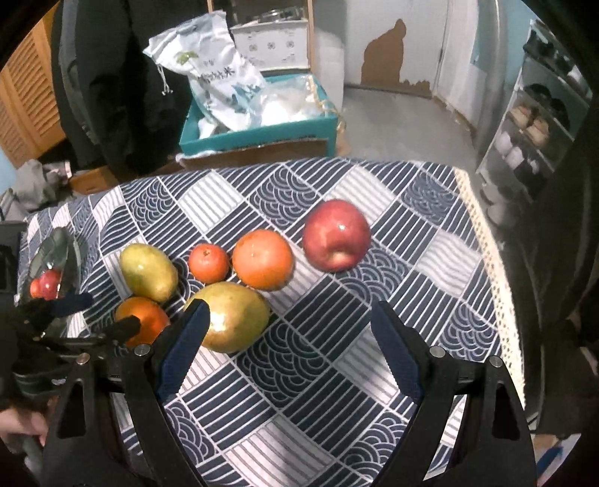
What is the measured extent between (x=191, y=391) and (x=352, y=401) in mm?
162

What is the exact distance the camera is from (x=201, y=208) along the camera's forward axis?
0.302m

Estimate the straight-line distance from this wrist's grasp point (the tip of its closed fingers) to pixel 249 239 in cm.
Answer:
11.0

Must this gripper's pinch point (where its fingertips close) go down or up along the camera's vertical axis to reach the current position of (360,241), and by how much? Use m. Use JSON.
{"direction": "up", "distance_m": 0.037}

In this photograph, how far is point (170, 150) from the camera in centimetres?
72.1

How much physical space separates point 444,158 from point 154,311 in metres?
1.208

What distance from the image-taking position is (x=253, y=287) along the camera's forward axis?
0.231 meters

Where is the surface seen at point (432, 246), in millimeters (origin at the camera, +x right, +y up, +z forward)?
(177, -5, 247)

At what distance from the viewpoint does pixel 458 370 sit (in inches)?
2.21

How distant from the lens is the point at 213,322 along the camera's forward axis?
0.176 m

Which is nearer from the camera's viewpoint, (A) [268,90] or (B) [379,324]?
(B) [379,324]

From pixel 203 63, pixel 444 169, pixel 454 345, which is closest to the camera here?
pixel 454 345

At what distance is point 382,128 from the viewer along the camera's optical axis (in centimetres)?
100.1

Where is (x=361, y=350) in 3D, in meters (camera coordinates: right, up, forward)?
(0.072, -0.108, 0.206)

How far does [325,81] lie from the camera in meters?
0.852

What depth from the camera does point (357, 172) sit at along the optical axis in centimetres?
29.6

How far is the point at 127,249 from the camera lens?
8.37 inches

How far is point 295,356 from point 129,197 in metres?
0.345

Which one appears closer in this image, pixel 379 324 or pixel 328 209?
pixel 379 324

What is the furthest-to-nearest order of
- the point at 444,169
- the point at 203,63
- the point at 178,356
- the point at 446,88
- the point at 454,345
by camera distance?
the point at 446,88 > the point at 203,63 > the point at 444,169 > the point at 454,345 > the point at 178,356

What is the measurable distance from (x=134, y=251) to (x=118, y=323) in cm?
9.5

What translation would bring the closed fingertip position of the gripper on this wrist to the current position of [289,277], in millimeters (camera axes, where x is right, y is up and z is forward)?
(-1, -3, 128)

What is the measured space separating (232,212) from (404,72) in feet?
5.310

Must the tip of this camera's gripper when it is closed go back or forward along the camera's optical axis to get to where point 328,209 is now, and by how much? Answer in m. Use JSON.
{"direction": "forward", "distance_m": 0.086}

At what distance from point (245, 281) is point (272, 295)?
3.8 cm

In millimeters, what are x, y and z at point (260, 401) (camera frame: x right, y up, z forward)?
(-28, -152, 182)

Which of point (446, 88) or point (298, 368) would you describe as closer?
point (298, 368)
